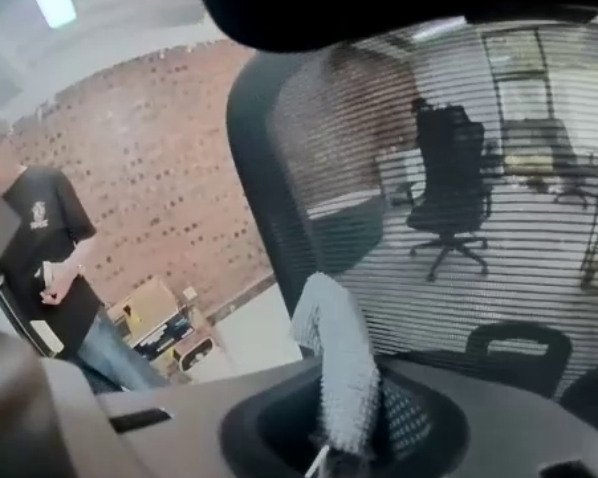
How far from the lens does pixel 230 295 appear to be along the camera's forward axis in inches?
69.12

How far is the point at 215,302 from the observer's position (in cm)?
169.4

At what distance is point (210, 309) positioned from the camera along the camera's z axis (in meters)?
1.675

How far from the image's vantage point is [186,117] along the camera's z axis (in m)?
1.413

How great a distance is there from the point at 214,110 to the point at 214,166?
1.520 feet

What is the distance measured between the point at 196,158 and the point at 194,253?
0.736m

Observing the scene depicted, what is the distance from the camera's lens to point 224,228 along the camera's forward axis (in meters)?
1.681

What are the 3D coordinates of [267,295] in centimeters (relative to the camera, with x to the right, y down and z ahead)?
(-28.4, 48.6, 170.9)

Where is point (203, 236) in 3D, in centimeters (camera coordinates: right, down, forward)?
(-76.9, -2.7, 160.5)

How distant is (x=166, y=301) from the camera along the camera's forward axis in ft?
4.147

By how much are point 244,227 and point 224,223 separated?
17.0cm

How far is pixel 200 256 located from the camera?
1.611 metres

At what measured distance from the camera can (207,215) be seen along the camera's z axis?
5.267 ft

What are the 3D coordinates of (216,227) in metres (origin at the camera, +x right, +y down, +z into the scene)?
(-0.673, -0.101, 1.648)

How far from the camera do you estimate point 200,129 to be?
148.3 cm
